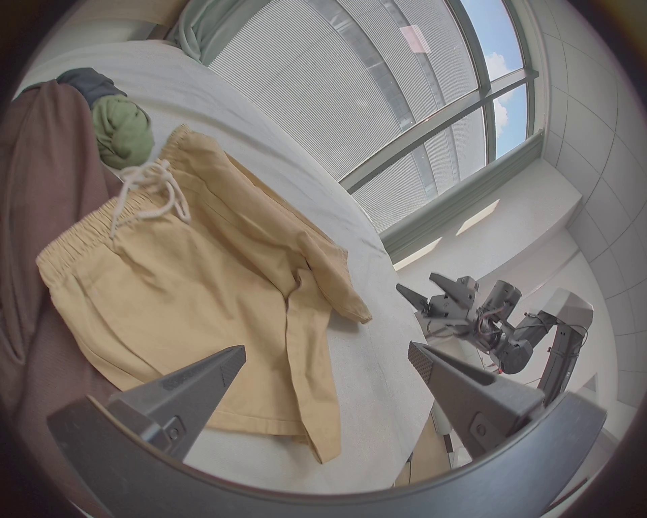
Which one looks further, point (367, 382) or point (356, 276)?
point (356, 276)

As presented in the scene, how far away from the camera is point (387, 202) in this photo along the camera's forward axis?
62.49 inches

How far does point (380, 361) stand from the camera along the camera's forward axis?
36.2 centimetres

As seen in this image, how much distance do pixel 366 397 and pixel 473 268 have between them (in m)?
2.03

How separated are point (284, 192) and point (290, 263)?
25.8cm

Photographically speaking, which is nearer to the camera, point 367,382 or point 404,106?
point 367,382

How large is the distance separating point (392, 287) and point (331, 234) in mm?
488

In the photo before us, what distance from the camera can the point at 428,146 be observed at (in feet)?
3.80

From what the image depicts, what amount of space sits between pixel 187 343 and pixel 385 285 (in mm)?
730

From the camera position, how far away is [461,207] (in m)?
1.62

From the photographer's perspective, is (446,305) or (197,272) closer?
(197,272)

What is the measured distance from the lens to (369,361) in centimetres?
32.9

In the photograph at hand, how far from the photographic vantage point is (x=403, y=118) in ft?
3.43

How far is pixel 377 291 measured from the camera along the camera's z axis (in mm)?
585

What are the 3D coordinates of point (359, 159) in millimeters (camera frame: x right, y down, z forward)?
(299, -820, 1298)

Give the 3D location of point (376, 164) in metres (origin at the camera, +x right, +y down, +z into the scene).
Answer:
(0.431, -0.758, 1.257)

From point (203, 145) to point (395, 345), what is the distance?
624 millimetres

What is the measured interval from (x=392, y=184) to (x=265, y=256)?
1.56m

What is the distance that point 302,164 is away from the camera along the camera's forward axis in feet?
2.30

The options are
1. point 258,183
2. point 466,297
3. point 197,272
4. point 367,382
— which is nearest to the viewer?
point 197,272

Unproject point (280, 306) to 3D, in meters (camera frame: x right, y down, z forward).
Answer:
(-0.052, 0.058, 0.206)

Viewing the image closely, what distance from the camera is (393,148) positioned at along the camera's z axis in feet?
3.90

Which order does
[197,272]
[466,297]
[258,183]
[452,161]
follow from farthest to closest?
[452,161]
[258,183]
[466,297]
[197,272]
